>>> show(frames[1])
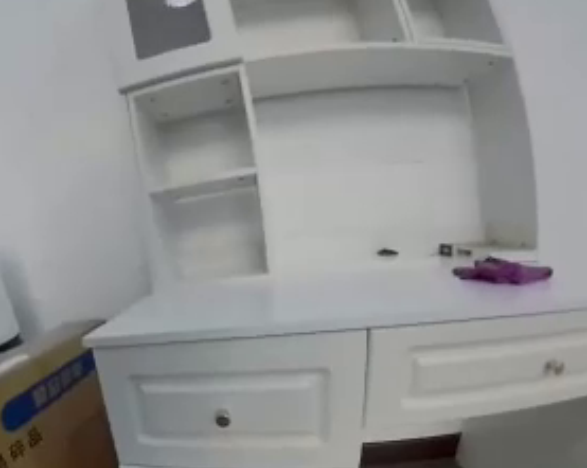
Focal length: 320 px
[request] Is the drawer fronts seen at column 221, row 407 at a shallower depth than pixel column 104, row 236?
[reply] Yes
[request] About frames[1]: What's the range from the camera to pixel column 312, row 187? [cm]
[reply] About 99.3cm
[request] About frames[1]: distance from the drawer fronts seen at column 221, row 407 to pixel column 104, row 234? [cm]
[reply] About 75.4cm
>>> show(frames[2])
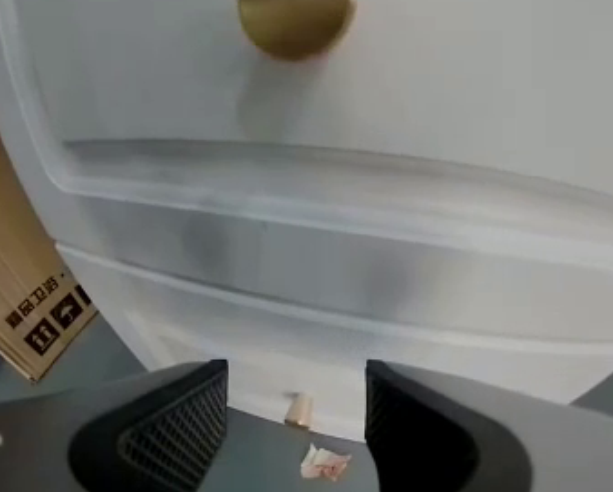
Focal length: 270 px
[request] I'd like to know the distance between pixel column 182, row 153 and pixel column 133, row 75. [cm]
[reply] About 3.0cm
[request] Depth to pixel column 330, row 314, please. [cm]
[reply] About 11.7cm
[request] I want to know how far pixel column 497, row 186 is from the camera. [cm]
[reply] About 6.6cm
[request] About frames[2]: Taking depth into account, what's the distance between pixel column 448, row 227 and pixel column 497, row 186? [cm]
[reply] About 1.9cm
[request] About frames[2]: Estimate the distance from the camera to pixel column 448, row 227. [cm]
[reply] About 7.8cm
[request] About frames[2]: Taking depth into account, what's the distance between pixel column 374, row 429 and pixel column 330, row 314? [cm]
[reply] About 4.9cm
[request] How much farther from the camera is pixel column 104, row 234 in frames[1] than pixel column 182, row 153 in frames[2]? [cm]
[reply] 81.6cm
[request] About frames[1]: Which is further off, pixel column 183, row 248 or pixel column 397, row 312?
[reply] Pixel column 183, row 248
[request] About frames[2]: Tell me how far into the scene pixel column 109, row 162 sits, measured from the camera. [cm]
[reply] About 9.3cm
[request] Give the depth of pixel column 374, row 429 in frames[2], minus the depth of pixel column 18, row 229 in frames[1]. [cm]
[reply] -77.5cm
